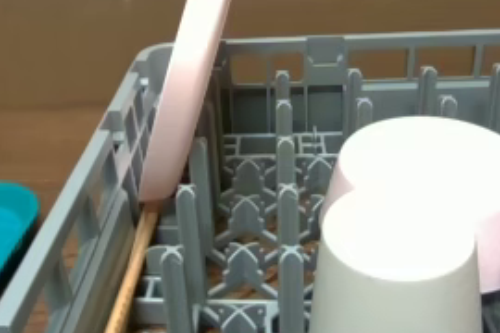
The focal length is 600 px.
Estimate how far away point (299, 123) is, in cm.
52.4
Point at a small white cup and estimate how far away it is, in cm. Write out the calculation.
Position in the image: (399, 272)
Edges: (312, 317), (480, 317)
Apparent span = 480 - 312 = 168 px
True span ≈ 6.4 cm
Distance = focal length · true span / apparent span = 600 · 6.4 / 168 = 22.9 cm
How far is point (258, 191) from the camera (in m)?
0.448
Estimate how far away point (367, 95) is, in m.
0.502
